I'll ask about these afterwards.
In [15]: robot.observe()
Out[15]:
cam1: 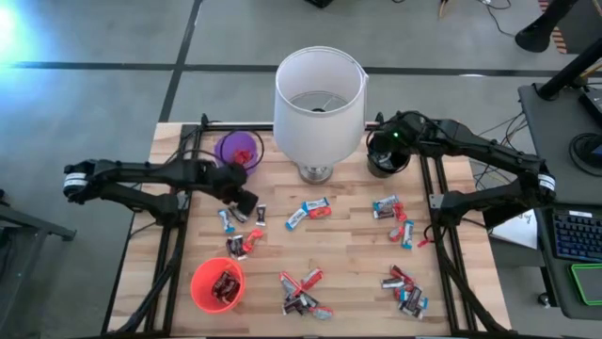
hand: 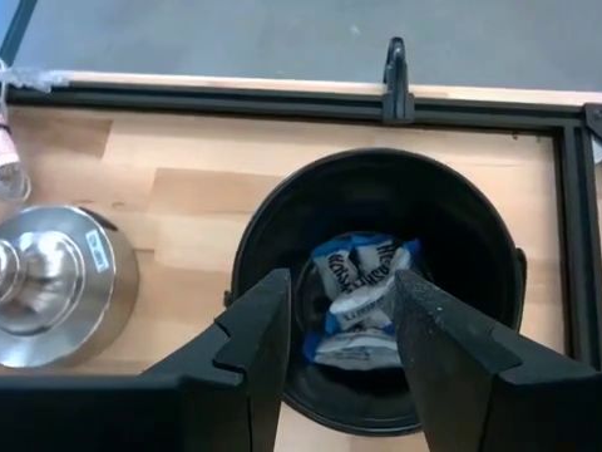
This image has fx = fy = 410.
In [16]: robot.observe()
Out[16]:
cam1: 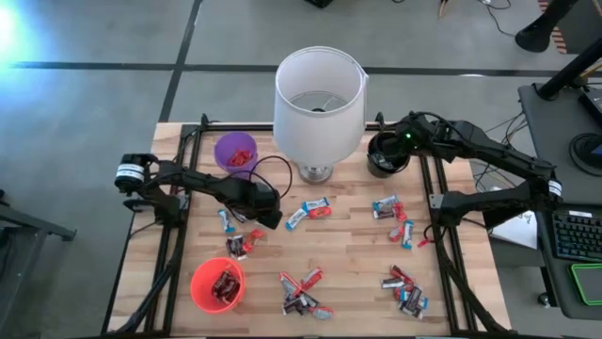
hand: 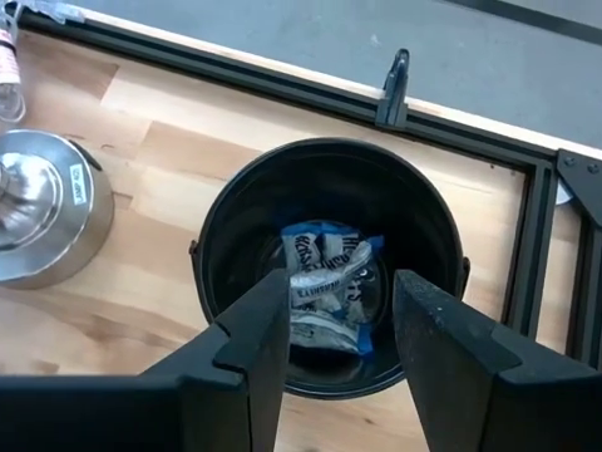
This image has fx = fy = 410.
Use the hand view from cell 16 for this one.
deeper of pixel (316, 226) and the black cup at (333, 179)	Pixel (316, 226).
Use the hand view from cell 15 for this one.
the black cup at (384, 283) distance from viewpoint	11 inches.
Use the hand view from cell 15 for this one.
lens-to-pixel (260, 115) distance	14 inches.
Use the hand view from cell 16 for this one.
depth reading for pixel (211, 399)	2 inches.
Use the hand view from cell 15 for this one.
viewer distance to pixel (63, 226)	13 inches.
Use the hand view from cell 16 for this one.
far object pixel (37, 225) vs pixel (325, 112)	Pixel (325, 112).
